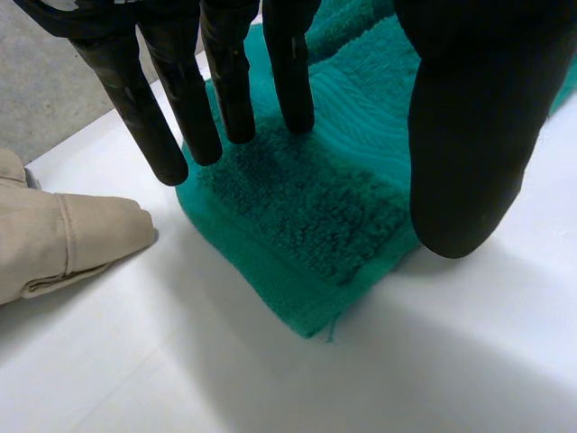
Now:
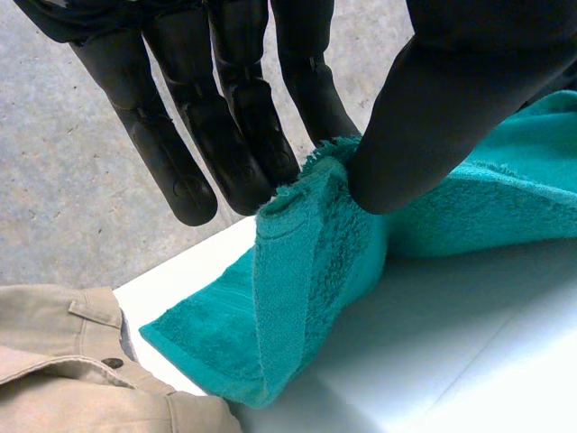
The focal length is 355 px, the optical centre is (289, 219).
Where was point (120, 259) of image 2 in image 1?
[23, 128]
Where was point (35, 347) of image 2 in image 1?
out of view
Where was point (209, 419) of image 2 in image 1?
[111, 210]
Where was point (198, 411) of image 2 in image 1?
[97, 204]
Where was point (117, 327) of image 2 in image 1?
[19, 179]
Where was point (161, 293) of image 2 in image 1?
[76, 152]
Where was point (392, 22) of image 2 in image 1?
out of view
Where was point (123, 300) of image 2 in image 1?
[35, 169]
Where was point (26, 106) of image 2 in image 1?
out of view
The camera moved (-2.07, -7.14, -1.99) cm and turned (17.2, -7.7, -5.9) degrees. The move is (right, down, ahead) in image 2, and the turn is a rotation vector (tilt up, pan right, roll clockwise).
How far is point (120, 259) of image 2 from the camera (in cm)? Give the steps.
Match in image 1: (23, 128)
Lens distortion: small
With the camera's turn undone = (23, 128) rotated by (-17.2, 7.7, 5.9) degrees = (103, 218)
Shift in y = 218 − 259 = -41 px
Pixels from centre = 218 − 219 = -1 px
Depth = (focal length × move down − pixels from centre × move ahead) / shift = (355 × (-7.14) − (-1) × (-1.99)) / (-41) = (-2534.7 − 1.99) / (-41) = -2536.69 / (-41) = 61.9 cm
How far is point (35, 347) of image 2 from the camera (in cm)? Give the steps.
Match in image 1: out of view, so can't triangulate
Estimated depth ≈ 29.8 cm
